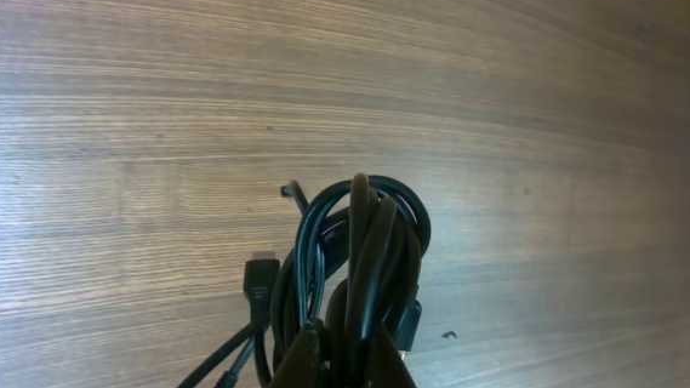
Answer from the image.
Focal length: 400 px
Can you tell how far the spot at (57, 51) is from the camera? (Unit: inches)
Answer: 10.3
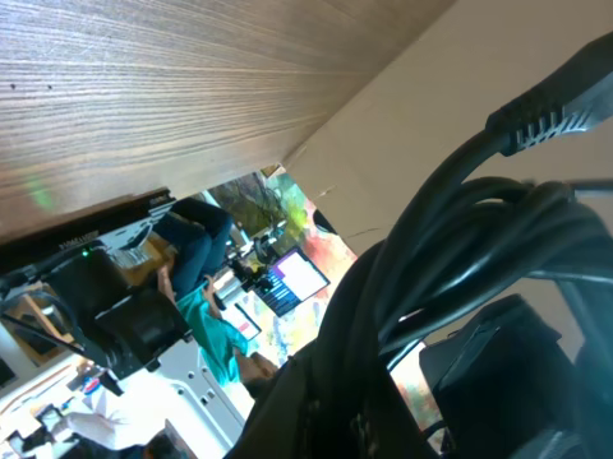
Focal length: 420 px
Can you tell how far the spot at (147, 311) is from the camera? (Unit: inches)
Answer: 17.2
